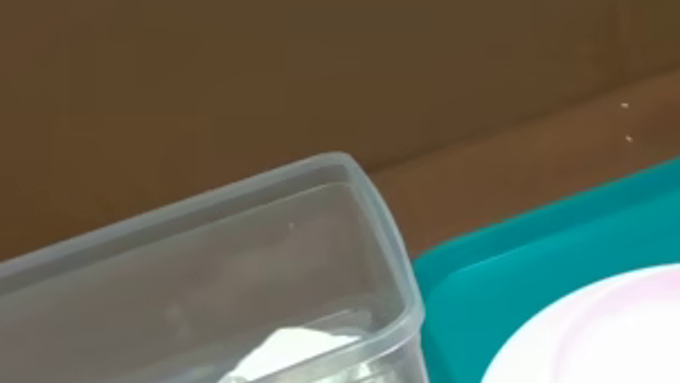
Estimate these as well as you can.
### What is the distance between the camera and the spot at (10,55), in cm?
56.5 centimetres

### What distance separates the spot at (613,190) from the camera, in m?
0.451 metres

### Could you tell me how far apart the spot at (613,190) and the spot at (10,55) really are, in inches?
17.2 inches

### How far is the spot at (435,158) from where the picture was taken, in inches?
24.3 inches

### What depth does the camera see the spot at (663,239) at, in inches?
16.1 inches

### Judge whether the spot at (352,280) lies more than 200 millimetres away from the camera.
yes

